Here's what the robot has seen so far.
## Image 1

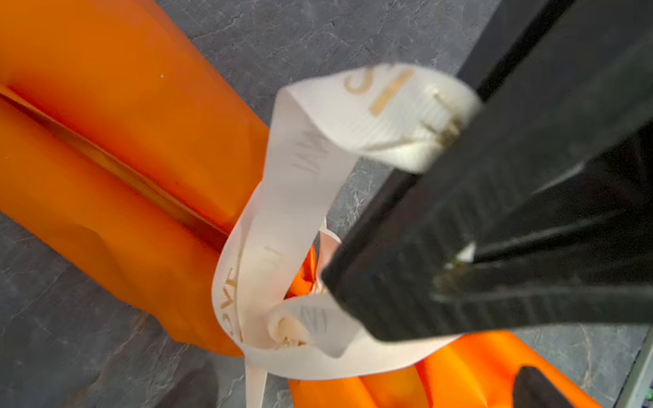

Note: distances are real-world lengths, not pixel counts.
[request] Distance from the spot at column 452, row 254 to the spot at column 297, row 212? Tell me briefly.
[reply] It comes to 46 mm.
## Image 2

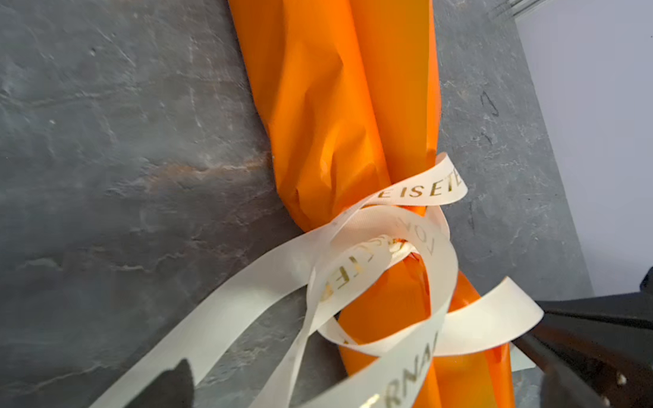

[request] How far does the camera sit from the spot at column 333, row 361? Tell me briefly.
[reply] Looks like 249 mm.
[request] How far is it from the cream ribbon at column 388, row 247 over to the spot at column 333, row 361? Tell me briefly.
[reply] Approximately 88 mm.
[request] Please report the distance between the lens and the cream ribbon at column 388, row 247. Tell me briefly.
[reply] 199 mm, roughly.
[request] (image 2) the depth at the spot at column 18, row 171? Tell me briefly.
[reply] Around 170 mm.
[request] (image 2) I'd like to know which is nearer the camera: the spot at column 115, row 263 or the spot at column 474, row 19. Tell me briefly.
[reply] The spot at column 115, row 263 is the nearer one.
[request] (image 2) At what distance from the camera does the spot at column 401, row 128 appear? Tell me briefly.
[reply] 214 mm.
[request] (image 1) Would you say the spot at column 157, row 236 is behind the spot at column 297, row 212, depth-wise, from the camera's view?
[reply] Yep.
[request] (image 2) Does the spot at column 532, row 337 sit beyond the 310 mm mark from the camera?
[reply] Nope.
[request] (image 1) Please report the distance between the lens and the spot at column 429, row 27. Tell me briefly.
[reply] It's 368 mm away.
